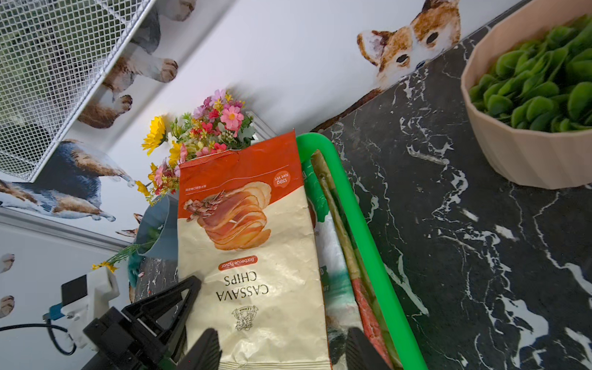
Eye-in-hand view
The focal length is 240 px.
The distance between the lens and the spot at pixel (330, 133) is 50.4 cm.
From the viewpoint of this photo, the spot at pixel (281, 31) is 40.0 cm away.
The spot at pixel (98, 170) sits 55.4 cm from the camera.
